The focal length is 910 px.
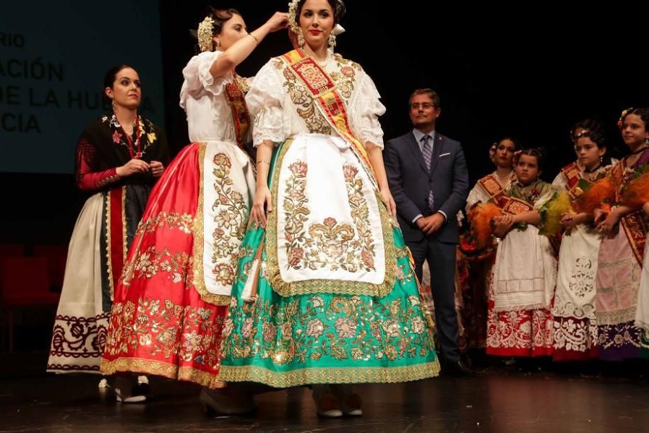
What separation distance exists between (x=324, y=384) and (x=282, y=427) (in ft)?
0.72

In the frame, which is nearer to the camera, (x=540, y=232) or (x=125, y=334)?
(x=125, y=334)

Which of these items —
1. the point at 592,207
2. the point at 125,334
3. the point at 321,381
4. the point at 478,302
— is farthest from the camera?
the point at 478,302

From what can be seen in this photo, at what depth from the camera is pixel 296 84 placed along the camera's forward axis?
3.32 meters

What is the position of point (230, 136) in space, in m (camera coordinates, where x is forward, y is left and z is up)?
(3.74, 0.39, 0.33)

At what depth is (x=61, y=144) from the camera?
6.91 metres

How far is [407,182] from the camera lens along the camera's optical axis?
17.0 ft

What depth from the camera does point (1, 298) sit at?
7.86 meters

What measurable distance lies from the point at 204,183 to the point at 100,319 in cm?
116

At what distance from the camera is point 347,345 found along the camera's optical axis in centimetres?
296

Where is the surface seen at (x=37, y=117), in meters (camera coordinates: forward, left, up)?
(6.80, 2.15, 0.74)

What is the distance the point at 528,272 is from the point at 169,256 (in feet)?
8.61

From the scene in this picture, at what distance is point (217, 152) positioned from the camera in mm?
3612

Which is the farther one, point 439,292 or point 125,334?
point 439,292

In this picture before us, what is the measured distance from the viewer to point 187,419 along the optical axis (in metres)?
3.22

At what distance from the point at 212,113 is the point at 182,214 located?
45cm

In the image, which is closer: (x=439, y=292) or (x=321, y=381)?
(x=321, y=381)

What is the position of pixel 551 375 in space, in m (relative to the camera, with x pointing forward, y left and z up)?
(4.82, -1.20, -0.84)

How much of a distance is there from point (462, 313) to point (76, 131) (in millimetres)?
3245

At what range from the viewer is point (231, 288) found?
339 cm

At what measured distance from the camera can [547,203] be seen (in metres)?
5.28

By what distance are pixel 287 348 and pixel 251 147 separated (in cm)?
115

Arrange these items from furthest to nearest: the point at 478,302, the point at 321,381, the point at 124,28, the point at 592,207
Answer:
the point at 124,28, the point at 478,302, the point at 592,207, the point at 321,381
